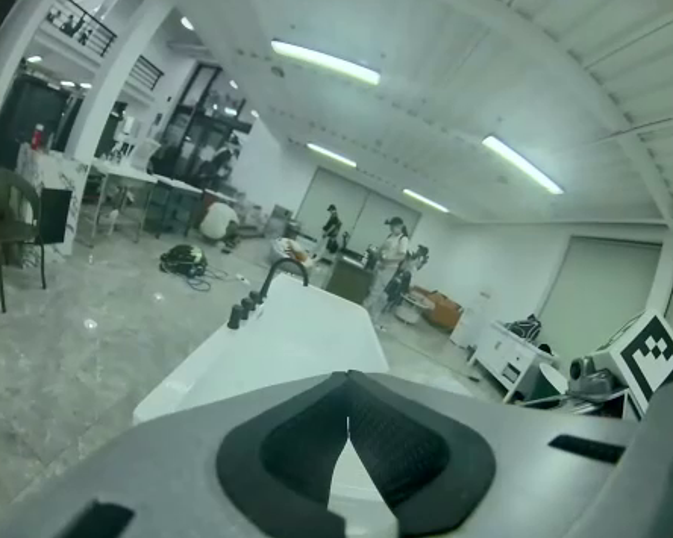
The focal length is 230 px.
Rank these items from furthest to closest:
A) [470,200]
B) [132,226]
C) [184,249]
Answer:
1. [470,200]
2. [132,226]
3. [184,249]

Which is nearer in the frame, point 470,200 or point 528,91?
point 528,91

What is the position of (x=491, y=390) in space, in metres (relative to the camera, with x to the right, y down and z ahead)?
(2.122, 1.692, 2.602)

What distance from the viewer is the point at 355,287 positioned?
2.699m

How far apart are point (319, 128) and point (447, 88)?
10.273 feet

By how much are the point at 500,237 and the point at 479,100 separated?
342.9 centimetres

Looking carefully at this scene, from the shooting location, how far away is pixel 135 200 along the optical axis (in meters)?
2.507

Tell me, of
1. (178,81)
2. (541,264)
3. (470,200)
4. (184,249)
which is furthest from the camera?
(178,81)

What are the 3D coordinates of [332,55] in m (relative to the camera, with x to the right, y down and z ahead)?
(-0.045, -2.086, 1.732)

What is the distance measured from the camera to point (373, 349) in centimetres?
123.7

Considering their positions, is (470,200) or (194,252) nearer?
(194,252)

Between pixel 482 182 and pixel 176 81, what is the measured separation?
10105 mm

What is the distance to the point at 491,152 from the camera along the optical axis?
2.556m

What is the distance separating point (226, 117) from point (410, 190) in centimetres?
622.6

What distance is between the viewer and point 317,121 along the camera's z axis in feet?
13.428

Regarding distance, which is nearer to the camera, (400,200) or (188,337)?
(188,337)

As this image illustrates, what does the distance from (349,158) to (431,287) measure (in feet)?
13.146

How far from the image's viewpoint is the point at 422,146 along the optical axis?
11.081 ft

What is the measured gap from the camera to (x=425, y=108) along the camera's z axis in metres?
2.388

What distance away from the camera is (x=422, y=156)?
12.243ft

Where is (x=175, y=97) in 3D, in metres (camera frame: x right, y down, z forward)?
(-5.797, -6.047, 5.981)

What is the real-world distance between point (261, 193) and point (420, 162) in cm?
427.4

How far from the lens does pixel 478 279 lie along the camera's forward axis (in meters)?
4.527
